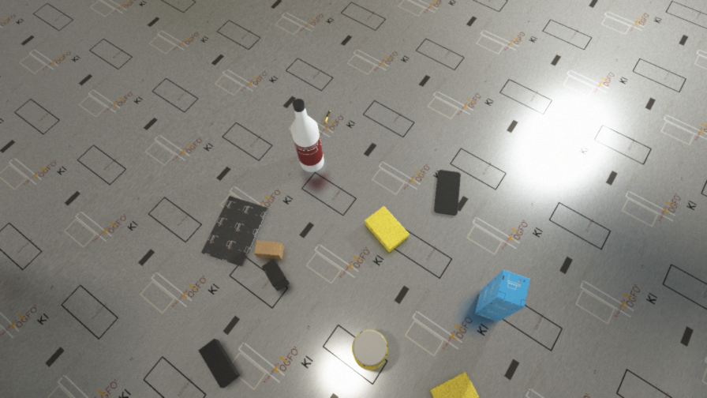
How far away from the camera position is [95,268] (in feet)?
4.076

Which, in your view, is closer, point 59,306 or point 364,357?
point 364,357

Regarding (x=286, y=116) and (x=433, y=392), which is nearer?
(x=433, y=392)

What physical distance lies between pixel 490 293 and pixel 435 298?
0.579 feet

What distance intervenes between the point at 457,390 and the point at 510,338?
20.6 centimetres

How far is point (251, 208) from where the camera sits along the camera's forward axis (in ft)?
4.251

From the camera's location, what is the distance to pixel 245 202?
130.5 centimetres

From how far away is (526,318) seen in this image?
1150 mm

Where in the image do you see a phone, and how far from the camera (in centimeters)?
[447,193], 130.0 centimeters

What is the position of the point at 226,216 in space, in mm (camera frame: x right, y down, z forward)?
(-380, 53, 1287)

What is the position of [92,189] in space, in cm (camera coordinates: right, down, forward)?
(-81.9, -2.9, 134.8)

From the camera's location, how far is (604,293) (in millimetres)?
1172

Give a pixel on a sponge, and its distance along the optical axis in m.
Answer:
(386, 229), 1.229 m

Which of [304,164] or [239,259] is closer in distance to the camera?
[239,259]

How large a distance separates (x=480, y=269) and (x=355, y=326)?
38.4 centimetres

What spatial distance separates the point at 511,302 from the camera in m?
0.960

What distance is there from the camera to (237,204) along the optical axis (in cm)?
130.3

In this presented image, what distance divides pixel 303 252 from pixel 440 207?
1.402 feet

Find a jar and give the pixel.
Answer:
(369, 349)

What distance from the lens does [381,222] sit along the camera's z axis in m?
1.238

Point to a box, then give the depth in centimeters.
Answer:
(275,275), 114.4 centimeters
